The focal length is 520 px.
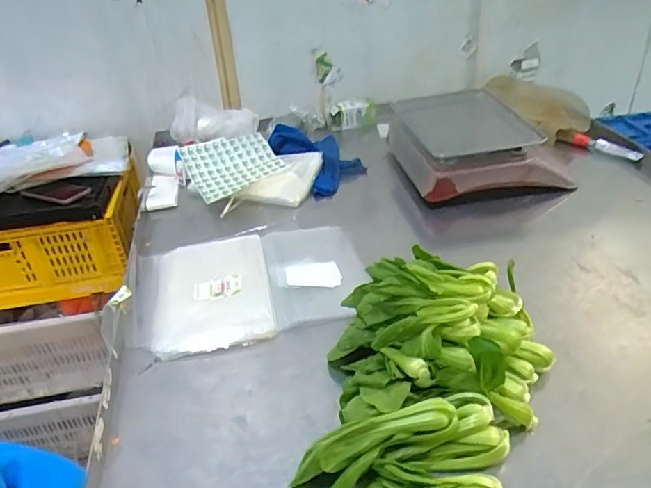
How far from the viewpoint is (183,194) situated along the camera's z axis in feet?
3.75

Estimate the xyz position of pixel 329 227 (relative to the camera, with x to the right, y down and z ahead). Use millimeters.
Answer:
(8, -32, 1016)

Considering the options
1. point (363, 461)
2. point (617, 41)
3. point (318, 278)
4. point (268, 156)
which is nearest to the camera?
point (363, 461)

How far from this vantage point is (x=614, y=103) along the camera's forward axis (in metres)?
1.68

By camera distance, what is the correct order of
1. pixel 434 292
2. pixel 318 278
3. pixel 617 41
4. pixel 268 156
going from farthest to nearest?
pixel 617 41 → pixel 268 156 → pixel 318 278 → pixel 434 292

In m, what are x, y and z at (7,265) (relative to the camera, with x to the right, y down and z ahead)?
(-0.764, 0.053, 1.238)

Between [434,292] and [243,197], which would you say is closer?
[434,292]

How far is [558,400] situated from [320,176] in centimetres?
68.5

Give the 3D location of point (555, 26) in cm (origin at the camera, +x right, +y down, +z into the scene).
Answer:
(65.3, -62.0, 146.5)

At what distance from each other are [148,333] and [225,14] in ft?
3.07

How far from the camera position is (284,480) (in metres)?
0.58

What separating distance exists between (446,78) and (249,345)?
44.18 inches

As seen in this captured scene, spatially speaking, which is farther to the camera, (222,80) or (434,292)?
(222,80)

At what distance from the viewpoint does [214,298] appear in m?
0.83

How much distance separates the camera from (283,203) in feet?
3.60

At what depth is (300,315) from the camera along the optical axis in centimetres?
79.6

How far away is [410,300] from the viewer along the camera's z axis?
62.9 cm

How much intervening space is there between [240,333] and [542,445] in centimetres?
43.0

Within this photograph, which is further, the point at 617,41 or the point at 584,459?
the point at 617,41

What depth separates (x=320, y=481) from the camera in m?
0.57

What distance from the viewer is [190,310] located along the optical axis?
81.4 centimetres

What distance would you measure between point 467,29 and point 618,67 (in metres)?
0.53

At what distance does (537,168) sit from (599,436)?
570 millimetres
